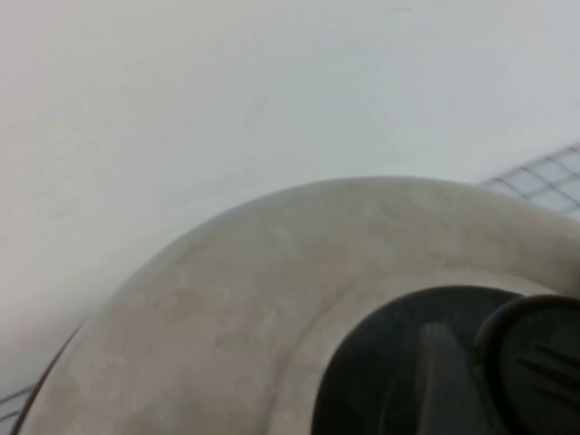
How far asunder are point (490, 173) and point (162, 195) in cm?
41.0

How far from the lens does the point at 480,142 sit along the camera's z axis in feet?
2.270

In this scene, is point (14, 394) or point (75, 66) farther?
point (14, 394)

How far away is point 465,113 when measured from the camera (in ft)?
2.121

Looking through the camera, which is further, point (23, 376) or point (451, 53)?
point (451, 53)

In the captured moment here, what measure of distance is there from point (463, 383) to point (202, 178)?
1.359 ft

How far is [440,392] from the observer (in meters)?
0.088

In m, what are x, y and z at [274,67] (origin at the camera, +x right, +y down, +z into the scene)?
(-0.011, -0.107, 0.475)

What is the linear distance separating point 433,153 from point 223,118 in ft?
0.854

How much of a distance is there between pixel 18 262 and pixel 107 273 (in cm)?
6.7

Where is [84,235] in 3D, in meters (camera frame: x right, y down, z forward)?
(-0.137, 0.012, 0.454)

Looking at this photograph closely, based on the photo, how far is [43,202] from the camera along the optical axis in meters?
0.420

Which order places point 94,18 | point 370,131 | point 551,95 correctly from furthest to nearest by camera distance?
point 551,95, point 370,131, point 94,18

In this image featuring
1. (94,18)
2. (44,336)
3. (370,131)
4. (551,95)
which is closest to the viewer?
(94,18)

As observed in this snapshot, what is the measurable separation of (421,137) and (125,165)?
29.8 cm

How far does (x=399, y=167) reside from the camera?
2.068ft

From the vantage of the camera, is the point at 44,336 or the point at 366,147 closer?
the point at 44,336

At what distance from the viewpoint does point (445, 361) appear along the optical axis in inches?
3.79

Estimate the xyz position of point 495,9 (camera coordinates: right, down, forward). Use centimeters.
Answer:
(18.1, -18.4, 58.8)

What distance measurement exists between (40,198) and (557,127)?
0.589m

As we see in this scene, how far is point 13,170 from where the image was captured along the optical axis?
0.395 m

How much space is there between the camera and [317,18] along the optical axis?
1.553ft

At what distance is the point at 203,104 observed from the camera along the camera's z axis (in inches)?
17.90
